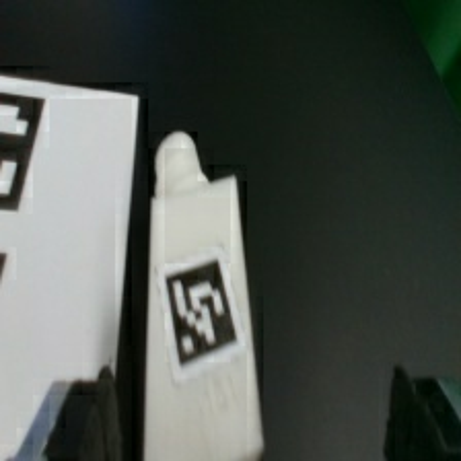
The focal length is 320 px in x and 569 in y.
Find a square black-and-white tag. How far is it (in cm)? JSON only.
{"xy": [204, 328], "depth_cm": 10.8}
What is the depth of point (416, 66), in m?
0.281
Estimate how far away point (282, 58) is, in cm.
24.6
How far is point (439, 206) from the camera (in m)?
0.212
